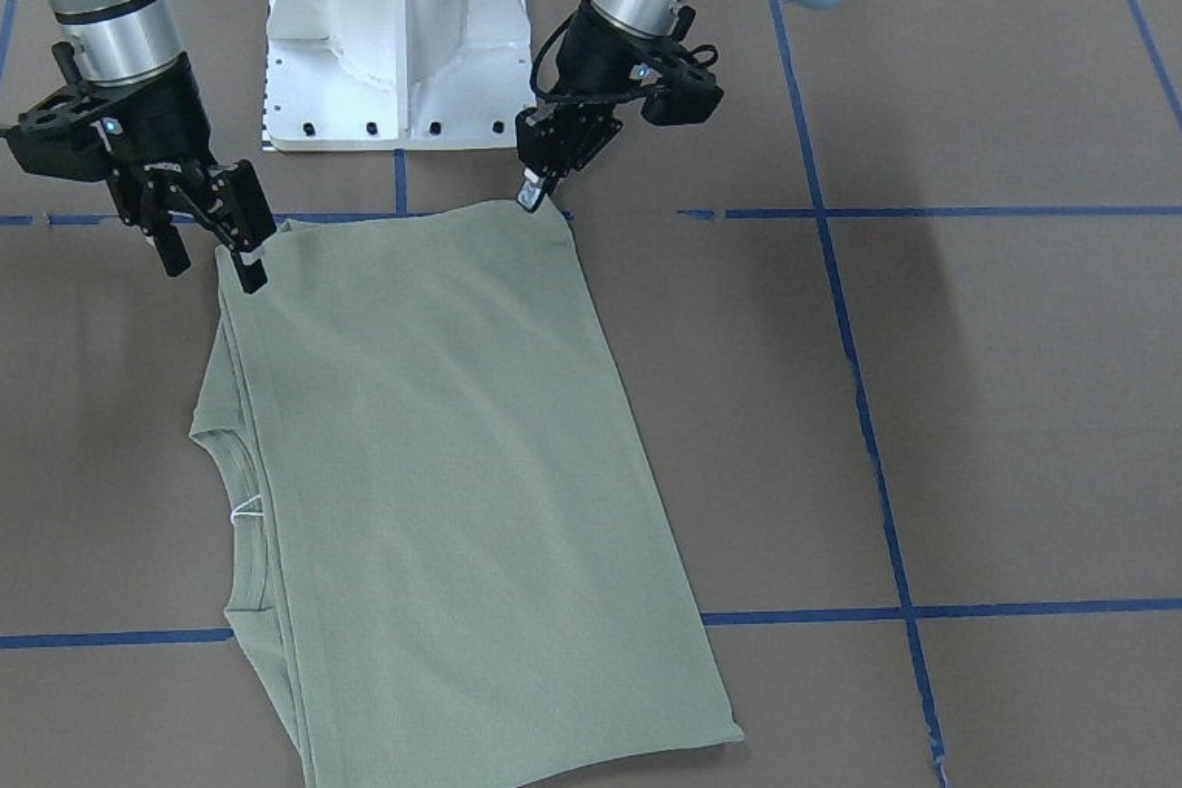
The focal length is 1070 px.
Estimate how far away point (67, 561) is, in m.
0.845
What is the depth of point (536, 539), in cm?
87.0
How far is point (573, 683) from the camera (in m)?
0.815
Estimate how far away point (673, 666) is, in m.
0.818
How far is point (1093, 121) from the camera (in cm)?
108.9
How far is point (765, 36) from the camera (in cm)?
112.2
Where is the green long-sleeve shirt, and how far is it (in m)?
(477, 587), 0.846 m
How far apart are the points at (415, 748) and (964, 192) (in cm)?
75.5
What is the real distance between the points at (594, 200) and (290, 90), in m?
0.315
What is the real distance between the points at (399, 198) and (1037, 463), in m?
0.616
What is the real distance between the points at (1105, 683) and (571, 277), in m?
0.550
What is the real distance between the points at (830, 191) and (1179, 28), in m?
0.468
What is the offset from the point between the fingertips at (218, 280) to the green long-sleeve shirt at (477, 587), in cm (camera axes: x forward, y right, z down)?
-1.9, 20.9, 24.6
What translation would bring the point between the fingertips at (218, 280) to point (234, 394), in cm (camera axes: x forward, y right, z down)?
3.8, 0.4, 8.8
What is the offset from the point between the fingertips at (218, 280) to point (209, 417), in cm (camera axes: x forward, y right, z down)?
2.9, -1.5, 10.8
